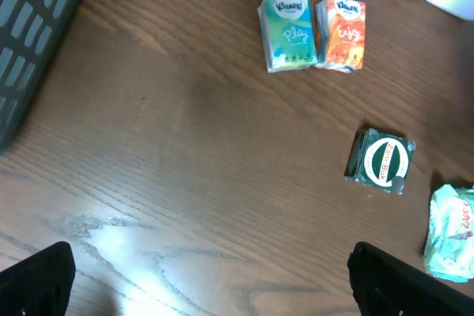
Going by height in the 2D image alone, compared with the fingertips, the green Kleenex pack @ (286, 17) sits higher.
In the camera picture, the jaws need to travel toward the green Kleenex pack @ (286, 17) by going up.
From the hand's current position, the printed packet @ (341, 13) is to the right.
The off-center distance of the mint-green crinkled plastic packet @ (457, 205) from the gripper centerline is 0.300 meters right.
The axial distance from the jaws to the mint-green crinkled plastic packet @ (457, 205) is 0.211 meters.
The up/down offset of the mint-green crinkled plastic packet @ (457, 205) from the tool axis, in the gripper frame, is 0.129 meters down.
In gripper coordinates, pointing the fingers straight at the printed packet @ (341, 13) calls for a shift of 0.141 meters right and 0.079 meters up.
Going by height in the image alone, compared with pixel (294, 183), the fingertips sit lower.
